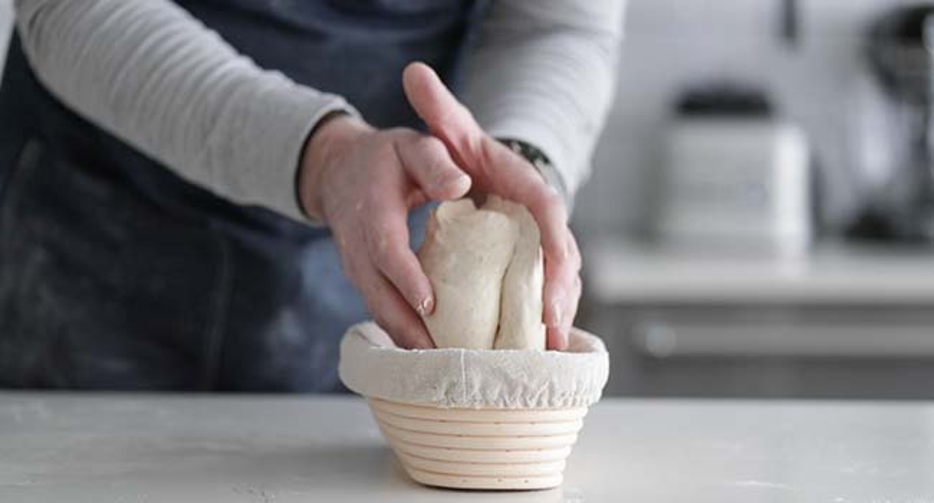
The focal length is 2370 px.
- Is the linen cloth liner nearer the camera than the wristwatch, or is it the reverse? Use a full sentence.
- Of the linen cloth liner and the wristwatch, the one in front from the camera's view is the linen cloth liner.
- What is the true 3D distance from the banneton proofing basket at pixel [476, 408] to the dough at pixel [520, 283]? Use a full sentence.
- The segment joining the banneton proofing basket at pixel [476, 408] and the dough at pixel [520, 283] has a length of 0.10 m.
